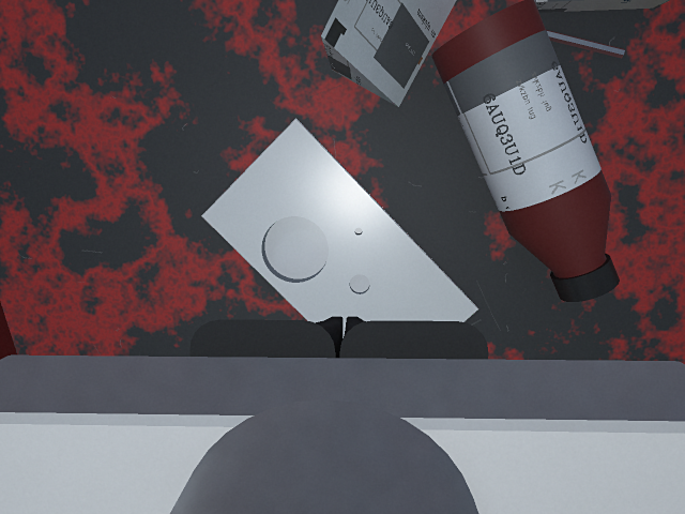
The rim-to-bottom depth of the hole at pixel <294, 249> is 1 cm.
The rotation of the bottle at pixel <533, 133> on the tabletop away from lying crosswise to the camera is 64°.
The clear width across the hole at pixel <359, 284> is 1 cm.
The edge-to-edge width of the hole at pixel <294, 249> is 4 cm.
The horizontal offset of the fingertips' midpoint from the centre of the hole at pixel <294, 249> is 3 cm.
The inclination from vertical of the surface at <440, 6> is 30°.
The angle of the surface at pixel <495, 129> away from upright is 48°.
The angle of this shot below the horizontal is 79°.
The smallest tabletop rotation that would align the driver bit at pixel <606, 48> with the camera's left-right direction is 14°.
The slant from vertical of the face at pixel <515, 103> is 76°.
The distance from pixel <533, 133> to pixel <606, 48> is 8 cm.
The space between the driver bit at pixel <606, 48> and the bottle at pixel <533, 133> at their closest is 1 cm.
